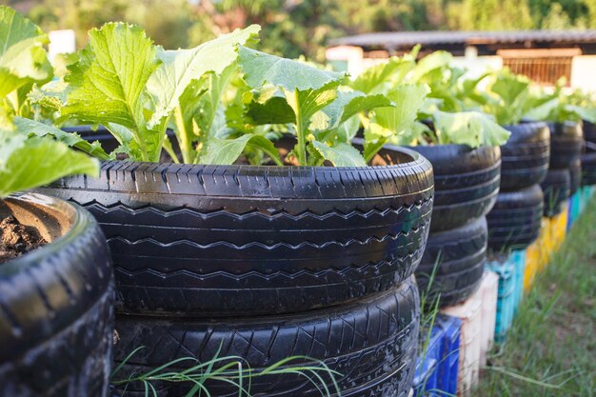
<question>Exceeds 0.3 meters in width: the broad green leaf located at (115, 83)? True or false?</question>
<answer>False</answer>
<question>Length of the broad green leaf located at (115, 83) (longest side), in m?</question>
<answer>Somewhere around 0.23 meters.</answer>
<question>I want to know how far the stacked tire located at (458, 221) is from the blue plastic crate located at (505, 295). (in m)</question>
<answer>It's about 0.59 meters.</answer>
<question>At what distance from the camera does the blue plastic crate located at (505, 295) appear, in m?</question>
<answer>Roughly 2.88 meters.</answer>
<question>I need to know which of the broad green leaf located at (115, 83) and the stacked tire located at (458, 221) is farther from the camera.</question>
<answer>The stacked tire is further away.</answer>
